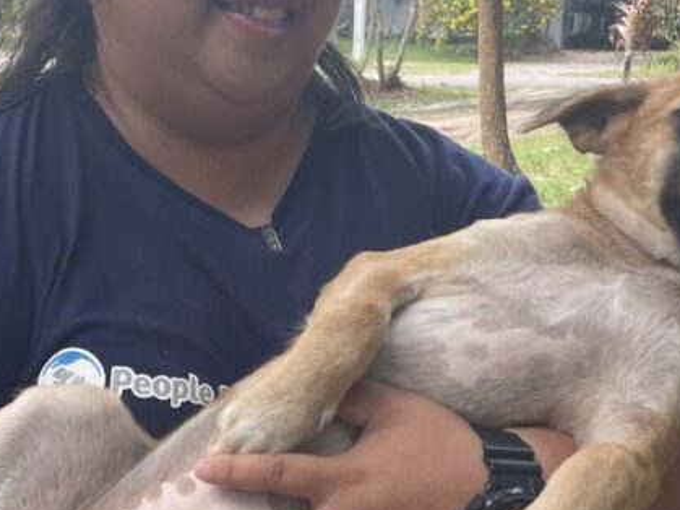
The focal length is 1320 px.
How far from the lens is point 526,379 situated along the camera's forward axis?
2.41m

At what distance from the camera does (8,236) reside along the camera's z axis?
1.91 meters

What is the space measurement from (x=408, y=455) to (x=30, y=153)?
732 millimetres

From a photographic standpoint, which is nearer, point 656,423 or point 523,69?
point 656,423

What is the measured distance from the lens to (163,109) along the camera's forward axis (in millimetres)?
2146

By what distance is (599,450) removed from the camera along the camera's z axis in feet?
7.09

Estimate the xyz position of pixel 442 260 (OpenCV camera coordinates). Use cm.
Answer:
(19, 1, 250)

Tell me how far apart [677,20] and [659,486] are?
26.1 meters

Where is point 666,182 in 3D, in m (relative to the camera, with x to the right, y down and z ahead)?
(0.69, -0.15, 2.86)

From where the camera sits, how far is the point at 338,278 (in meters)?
2.25

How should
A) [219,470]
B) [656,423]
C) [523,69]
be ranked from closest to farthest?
[219,470] < [656,423] < [523,69]

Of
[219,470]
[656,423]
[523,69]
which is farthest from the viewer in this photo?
[523,69]

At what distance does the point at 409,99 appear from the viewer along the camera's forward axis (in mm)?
23722

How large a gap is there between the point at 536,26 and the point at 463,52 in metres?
3.58

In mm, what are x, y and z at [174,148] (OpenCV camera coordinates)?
(-274, -175, 2173)

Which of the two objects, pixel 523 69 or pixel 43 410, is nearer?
pixel 43 410

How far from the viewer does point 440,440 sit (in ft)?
6.47

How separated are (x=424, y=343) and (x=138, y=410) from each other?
61cm

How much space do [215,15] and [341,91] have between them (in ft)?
1.56

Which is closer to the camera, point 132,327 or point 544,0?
point 132,327

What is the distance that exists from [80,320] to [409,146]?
76 cm

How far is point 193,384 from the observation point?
2.05 metres

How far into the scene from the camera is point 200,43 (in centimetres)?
204
